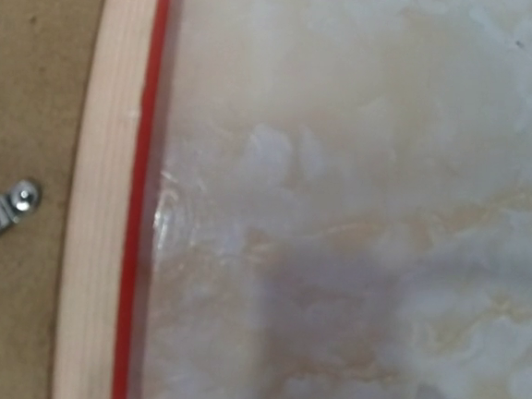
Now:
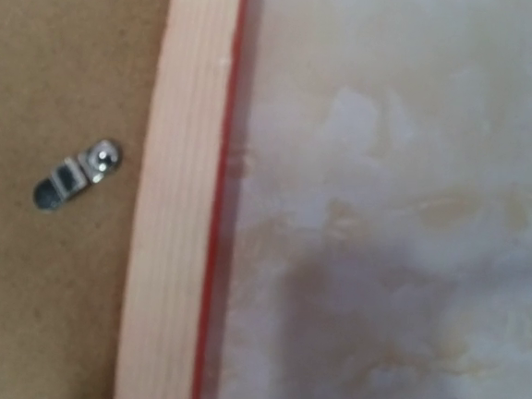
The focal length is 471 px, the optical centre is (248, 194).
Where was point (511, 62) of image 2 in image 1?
[418, 93]
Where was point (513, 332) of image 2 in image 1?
[418, 342]
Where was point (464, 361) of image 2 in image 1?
[372, 368]
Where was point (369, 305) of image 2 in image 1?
[284, 320]
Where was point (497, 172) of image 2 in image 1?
[402, 197]
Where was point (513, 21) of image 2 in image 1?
[423, 54]
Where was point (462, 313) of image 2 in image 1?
[369, 326]
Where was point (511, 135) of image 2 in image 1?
[416, 162]
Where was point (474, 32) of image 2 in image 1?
[384, 67]
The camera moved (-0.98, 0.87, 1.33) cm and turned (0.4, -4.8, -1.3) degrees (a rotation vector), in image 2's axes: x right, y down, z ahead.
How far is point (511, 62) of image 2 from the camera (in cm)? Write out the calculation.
In image 1: (418, 93)
Lens distortion: too large to triangulate
Estimated depth ~ 12.0 cm
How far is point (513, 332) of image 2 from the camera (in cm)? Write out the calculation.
In image 1: (418, 342)
Lens distortion: too large to triangulate
Estimated depth ~ 10.8 cm
